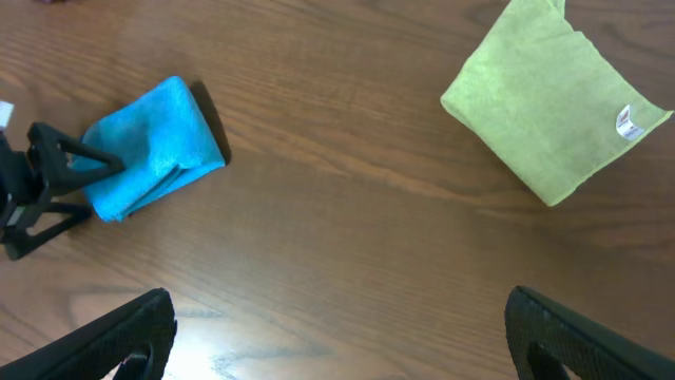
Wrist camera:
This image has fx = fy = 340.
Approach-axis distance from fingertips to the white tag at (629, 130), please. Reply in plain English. 299mm more.
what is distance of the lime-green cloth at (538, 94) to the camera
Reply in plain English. 388mm from the camera.
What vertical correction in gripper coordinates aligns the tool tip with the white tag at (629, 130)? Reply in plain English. Shift 26mm down.
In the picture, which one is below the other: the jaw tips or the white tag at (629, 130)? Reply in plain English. In the picture, the jaw tips are below the white tag at (629, 130).
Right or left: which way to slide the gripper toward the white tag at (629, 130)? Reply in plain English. That's right.
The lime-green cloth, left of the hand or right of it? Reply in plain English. Right, no doubt.
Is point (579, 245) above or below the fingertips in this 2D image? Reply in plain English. In the 2D image, point (579, 245) is above the fingertips.
